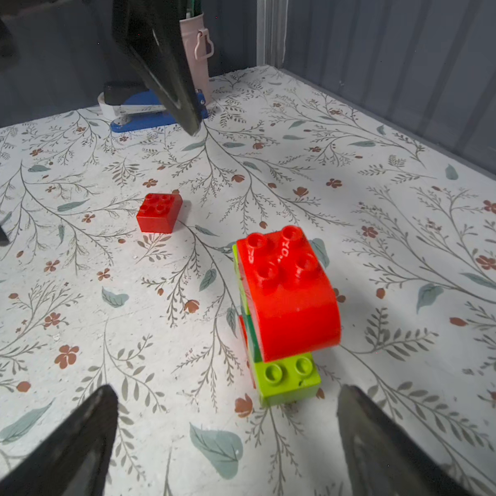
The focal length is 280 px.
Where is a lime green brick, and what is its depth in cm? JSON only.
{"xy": [288, 379], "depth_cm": 14.1}
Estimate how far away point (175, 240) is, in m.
0.267
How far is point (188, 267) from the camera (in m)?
0.244
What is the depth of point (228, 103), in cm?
47.3
